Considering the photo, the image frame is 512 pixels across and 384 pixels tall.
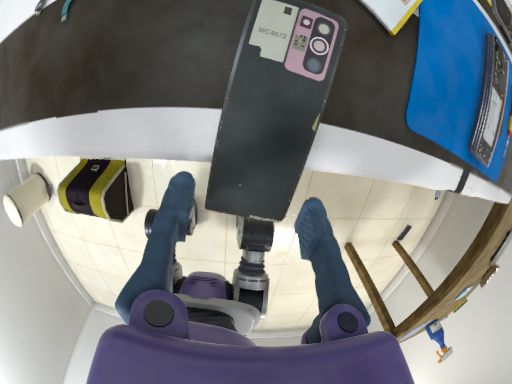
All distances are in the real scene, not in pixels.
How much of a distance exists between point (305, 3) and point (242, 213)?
15.0cm

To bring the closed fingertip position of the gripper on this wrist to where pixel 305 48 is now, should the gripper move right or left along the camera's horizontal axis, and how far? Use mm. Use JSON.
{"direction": "right", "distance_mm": 34}

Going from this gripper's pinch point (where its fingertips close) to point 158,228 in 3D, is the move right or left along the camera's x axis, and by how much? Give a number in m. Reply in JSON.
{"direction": "left", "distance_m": 0.038}

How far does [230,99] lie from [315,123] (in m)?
0.054

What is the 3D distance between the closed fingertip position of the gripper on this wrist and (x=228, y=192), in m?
0.016

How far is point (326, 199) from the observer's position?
1.039m

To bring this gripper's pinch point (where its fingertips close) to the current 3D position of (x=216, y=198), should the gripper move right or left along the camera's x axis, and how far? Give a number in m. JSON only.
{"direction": "left", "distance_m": 0.023}

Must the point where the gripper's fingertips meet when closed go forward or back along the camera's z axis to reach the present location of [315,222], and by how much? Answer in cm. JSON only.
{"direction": "back", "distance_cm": 2.1}

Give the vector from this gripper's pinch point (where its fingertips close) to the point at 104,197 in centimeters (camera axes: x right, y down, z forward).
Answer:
(-67.0, 1.7, 56.4)

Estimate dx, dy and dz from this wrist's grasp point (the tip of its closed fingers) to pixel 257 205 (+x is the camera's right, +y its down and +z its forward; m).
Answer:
(0.006, 0.002, 0.006)

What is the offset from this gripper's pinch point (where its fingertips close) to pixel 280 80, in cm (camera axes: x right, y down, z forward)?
(2.0, -7.3, -3.4)

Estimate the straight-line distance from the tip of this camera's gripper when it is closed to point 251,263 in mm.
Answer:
570

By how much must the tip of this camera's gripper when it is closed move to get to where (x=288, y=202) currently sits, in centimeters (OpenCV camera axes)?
(2.9, 0.0, 0.6)

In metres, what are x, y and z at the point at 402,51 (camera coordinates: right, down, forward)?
(0.106, -0.102, 0.088)

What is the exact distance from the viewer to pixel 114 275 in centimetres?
132.4

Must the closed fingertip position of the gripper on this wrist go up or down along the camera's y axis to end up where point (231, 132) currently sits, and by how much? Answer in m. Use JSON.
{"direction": "up", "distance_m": 0.044}

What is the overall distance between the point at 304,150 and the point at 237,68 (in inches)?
2.60

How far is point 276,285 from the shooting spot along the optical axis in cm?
139.5

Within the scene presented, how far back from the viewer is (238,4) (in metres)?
0.078

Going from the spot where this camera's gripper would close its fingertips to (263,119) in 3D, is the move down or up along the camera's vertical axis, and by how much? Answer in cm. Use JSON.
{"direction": "up", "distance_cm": 5.1}
